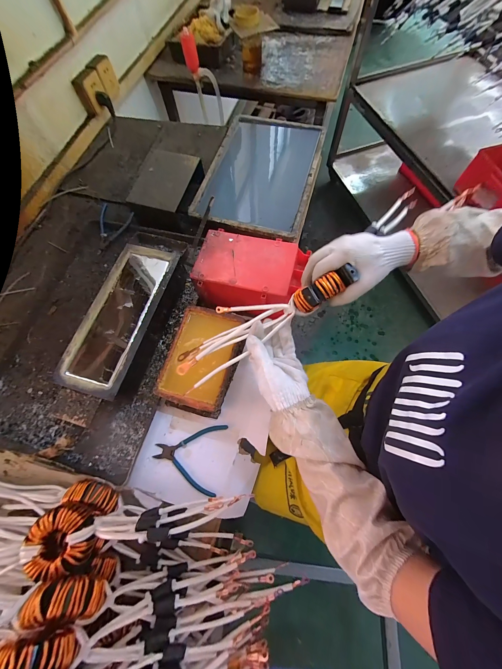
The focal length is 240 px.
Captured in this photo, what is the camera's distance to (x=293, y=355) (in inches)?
15.57

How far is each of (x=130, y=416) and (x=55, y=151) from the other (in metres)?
0.894

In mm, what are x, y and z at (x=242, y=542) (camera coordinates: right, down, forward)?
(-16, 388, 442)

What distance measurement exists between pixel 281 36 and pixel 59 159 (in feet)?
3.689

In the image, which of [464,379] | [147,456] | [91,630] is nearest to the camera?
[464,379]

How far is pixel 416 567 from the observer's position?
0.235 m

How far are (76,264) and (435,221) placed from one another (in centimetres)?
80.3

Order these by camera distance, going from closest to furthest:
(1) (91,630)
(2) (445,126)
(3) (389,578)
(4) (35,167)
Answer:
(3) (389,578), (1) (91,630), (4) (35,167), (2) (445,126)

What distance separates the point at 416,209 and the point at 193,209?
138.5 centimetres

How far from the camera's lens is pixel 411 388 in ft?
0.764

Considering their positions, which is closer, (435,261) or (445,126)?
(435,261)

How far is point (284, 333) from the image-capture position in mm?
393

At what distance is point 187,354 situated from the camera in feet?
1.466

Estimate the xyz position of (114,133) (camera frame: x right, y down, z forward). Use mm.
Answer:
(-498, -735, 869)

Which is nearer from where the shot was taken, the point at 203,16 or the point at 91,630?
the point at 91,630

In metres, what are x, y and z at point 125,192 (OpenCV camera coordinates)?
(-0.414, -0.469, 0.780)

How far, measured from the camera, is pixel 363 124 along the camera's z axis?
155.2 cm

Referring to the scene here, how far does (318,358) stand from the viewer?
1333 mm

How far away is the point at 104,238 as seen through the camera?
656 millimetres

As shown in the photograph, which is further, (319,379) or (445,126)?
(445,126)

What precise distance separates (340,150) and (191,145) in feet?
4.698

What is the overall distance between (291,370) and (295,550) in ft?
3.563

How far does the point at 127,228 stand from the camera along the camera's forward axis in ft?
2.151
